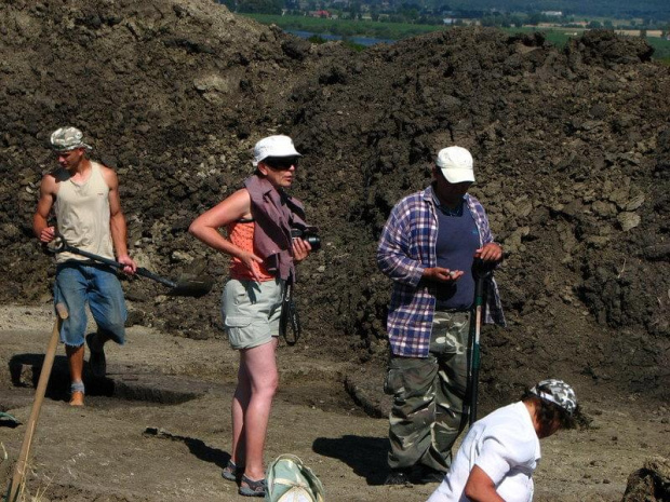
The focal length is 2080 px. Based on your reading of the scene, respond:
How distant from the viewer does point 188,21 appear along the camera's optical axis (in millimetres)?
24940

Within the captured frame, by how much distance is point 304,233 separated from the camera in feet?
36.1

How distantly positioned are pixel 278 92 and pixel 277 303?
13306 millimetres

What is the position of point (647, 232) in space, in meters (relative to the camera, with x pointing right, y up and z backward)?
(2.60, 0.15, -17.24)

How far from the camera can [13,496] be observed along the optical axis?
9525mm

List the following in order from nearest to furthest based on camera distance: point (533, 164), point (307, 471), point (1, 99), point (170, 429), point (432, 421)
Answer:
point (307, 471) → point (432, 421) → point (170, 429) → point (533, 164) → point (1, 99)

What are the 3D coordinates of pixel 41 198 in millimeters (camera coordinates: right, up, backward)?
(-1889, 341, -13361)

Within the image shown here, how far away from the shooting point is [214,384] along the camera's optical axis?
16.0 metres

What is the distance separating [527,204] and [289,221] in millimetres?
7522

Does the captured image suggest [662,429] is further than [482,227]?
Yes

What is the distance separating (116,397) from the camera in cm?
1547

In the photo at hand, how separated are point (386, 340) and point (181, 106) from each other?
7174mm

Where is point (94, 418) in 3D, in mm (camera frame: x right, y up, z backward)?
(-1510, -1052, -13032)

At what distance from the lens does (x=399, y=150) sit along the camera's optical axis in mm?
20136

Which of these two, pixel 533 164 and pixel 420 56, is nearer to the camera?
pixel 533 164

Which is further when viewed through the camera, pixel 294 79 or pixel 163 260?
pixel 294 79

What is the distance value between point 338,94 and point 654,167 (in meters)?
5.54

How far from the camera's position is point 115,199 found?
13.5 m

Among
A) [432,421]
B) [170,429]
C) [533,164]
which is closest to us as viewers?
[432,421]

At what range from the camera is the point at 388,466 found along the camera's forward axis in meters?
12.2

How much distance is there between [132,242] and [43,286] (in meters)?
1.14

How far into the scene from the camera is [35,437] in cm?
1189

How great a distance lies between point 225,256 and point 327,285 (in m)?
1.41
